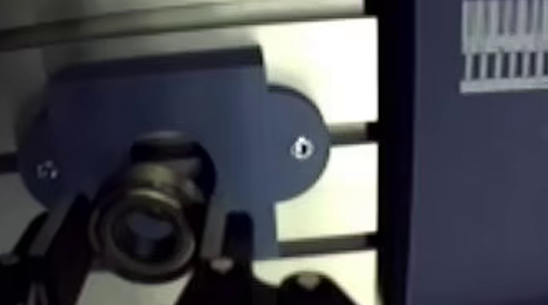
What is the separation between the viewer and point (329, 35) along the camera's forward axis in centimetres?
22.8

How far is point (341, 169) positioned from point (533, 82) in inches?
3.32

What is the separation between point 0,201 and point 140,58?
0.09 m

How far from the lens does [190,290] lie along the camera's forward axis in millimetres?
122

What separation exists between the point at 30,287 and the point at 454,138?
0.17 m

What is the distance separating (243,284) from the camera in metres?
0.12

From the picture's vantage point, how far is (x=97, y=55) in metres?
0.22

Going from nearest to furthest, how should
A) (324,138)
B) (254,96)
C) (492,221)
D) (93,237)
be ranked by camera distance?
(93,237) < (254,96) < (324,138) < (492,221)

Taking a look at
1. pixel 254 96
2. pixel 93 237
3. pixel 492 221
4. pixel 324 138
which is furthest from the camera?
pixel 492 221

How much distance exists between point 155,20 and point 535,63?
14.5 centimetres

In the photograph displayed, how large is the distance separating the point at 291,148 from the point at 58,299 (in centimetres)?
11.6

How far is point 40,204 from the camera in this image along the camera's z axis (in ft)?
0.77

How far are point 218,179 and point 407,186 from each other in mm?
68

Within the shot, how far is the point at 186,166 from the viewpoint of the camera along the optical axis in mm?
219

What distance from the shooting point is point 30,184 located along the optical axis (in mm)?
233

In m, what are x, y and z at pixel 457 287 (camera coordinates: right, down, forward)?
(0.082, 0.060, 0.271)

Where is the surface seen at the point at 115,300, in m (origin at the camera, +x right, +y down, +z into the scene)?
(-0.070, 0.066, 0.270)

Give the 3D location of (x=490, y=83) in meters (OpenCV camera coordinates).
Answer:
(0.083, -0.026, 0.233)

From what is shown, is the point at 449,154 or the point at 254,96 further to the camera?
the point at 449,154

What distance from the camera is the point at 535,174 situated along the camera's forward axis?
0.25 m

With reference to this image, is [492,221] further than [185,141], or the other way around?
[492,221]

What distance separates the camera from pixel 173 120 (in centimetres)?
21.1

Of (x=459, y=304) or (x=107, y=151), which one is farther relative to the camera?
(x=459, y=304)
